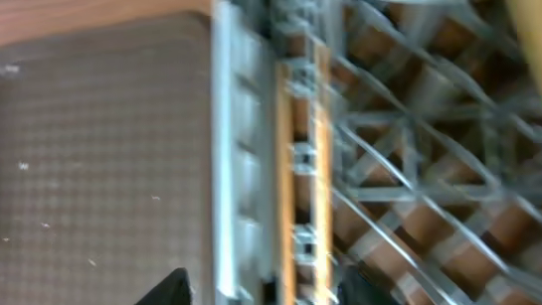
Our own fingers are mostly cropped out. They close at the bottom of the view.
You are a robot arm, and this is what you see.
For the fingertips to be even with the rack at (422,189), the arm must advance 12.6cm.
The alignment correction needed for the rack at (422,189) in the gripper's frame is 11.0cm to the right and 2.8cm down.
